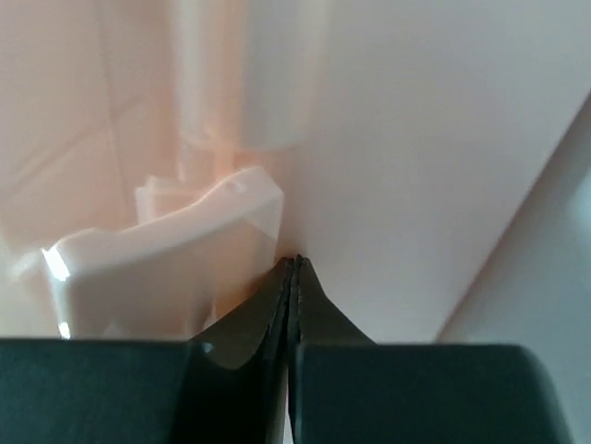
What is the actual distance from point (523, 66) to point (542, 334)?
0.333 ft

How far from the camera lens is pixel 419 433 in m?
0.029

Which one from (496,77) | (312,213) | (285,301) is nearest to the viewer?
(285,301)

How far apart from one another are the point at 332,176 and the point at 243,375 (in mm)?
116

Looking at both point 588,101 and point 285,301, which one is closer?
point 285,301

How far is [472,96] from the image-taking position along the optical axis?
0.140m

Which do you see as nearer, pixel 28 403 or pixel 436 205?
pixel 28 403

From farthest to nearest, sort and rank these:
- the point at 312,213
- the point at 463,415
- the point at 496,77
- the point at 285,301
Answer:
the point at 312,213 > the point at 496,77 > the point at 285,301 > the point at 463,415

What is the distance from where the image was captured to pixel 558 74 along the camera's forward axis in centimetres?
13.3

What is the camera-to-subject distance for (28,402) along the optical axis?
0.104ft

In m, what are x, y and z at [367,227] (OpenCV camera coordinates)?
(0.028, 0.002, 0.165)

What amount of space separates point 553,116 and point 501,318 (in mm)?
91

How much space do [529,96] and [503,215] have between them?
1.91 inches

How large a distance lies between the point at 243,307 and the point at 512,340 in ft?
0.449

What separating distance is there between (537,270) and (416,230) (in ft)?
0.166

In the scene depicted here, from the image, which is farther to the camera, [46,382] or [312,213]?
[312,213]

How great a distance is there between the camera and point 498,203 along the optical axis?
0.163m

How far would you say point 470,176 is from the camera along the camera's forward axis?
0.516ft

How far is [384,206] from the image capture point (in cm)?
16.2

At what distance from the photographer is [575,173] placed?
148mm

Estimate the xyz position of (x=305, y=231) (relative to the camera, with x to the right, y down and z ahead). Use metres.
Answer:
(0.004, 0.004, 0.159)

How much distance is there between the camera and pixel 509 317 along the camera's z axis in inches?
7.14

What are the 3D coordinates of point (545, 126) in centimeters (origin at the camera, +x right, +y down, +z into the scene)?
(8.5, -3.2, 14.1)
